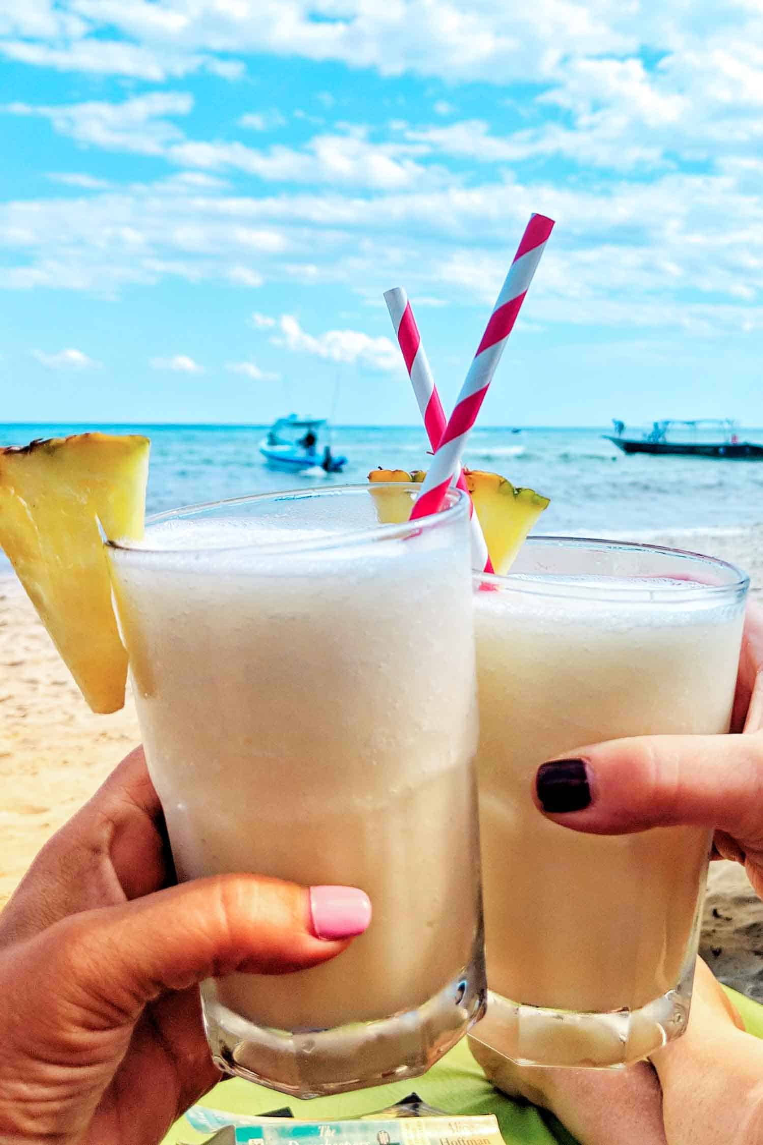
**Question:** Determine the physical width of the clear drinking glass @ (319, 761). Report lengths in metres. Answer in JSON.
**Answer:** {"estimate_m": 0.069}

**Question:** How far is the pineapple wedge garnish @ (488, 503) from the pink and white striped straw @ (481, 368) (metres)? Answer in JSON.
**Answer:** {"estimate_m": 0.050}

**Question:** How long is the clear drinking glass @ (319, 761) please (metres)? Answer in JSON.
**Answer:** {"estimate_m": 0.128}

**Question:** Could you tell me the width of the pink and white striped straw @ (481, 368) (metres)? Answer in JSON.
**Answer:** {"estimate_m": 0.005}

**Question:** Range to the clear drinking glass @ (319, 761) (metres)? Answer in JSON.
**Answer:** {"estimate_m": 0.302}

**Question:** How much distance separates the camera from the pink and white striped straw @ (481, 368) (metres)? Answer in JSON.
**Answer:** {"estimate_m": 0.336}

